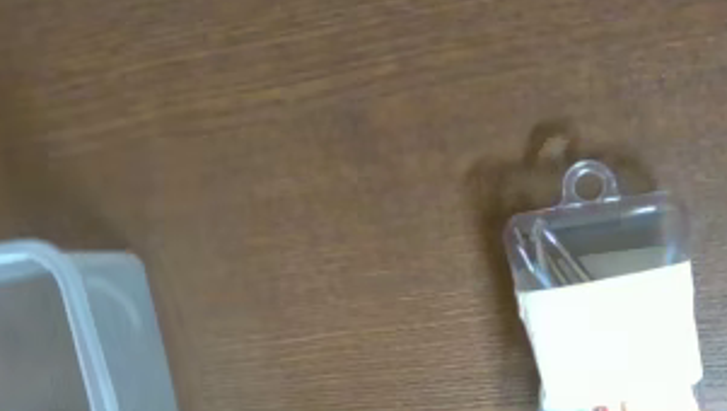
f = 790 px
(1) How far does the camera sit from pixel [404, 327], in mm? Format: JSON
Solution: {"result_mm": 349}
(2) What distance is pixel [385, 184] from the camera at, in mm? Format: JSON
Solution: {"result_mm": 344}
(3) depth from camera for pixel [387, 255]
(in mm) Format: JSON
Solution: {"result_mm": 347}
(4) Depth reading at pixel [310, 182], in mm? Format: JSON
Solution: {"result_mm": 348}
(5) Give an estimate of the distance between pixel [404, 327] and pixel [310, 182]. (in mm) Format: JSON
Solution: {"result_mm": 77}
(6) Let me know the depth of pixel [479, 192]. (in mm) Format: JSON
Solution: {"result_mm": 339}
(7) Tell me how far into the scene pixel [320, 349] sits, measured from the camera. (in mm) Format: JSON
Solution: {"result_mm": 356}
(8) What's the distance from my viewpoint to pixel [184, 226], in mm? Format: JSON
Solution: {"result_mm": 358}
